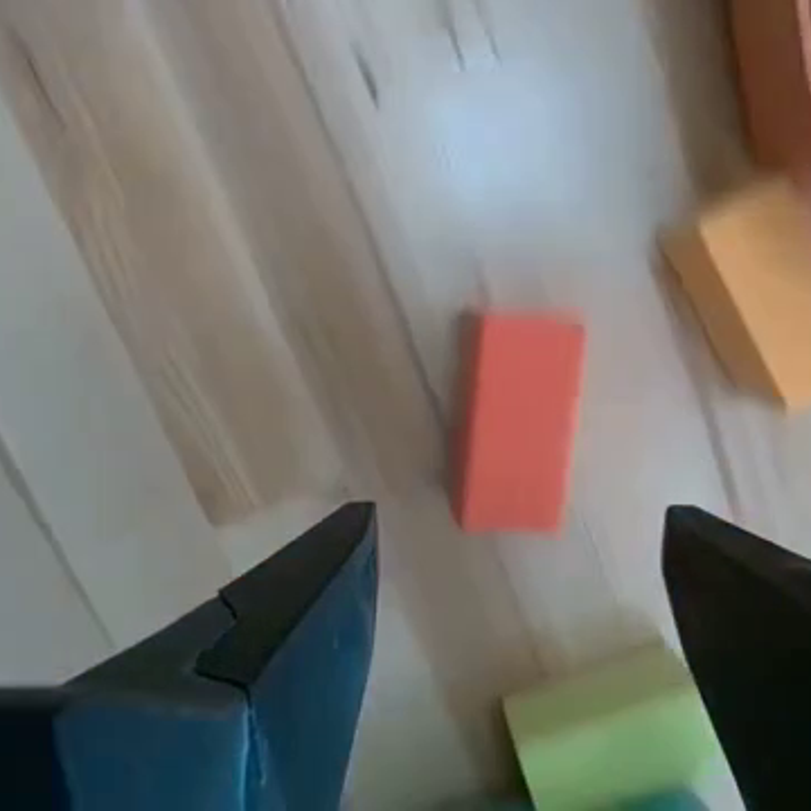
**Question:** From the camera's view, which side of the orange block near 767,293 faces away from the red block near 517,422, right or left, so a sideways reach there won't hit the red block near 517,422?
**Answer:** right

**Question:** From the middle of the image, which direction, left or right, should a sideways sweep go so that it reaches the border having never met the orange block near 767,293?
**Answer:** left

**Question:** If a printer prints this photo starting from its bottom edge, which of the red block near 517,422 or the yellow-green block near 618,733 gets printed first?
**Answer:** the yellow-green block

